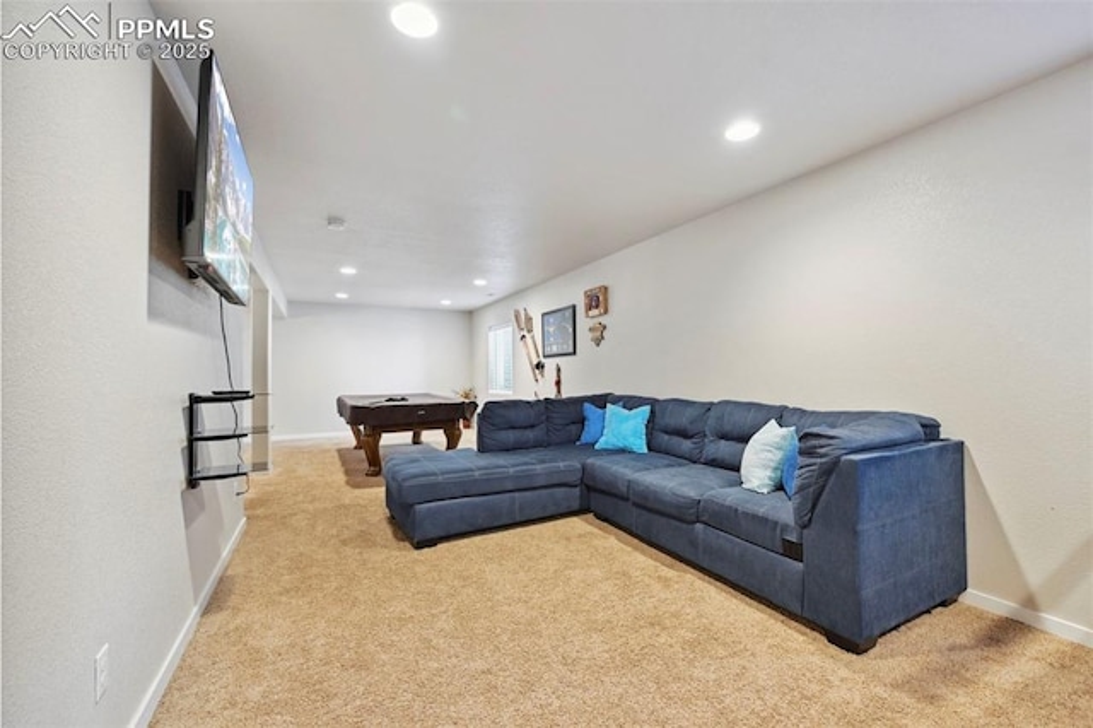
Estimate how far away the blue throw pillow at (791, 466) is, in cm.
252.8
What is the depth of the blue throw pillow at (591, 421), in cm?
433.4
